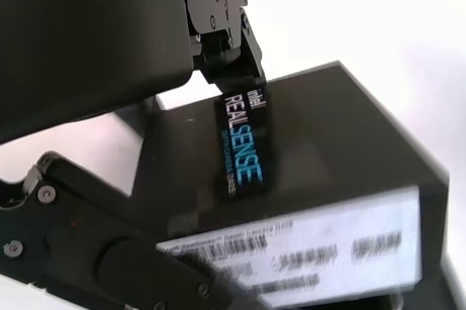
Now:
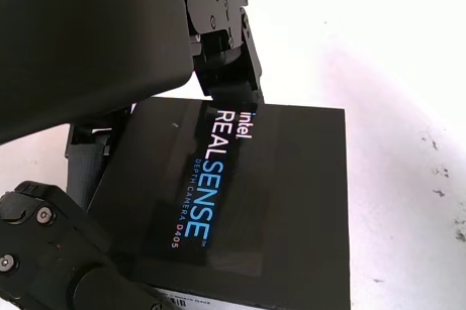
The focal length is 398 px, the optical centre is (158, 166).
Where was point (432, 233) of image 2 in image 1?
out of view
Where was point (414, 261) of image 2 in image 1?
out of view
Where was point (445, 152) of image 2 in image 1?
out of view
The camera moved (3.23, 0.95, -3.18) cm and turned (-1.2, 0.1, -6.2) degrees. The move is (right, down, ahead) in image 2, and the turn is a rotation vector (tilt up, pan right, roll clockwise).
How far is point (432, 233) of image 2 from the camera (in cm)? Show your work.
In image 1: out of view, so can't triangulate
Depth: about 25.8 cm
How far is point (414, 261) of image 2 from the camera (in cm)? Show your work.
In image 1: out of view, so can't triangulate
Depth: about 24.7 cm
